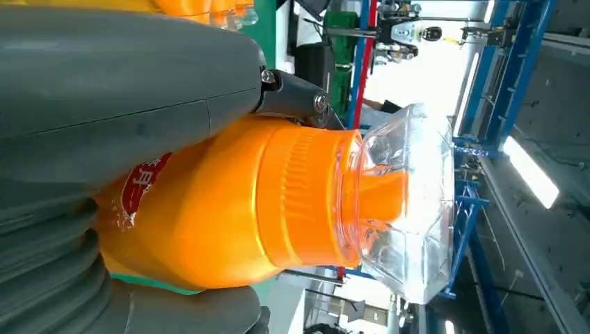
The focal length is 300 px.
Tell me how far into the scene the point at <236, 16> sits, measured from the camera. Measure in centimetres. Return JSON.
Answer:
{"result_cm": 46.8}
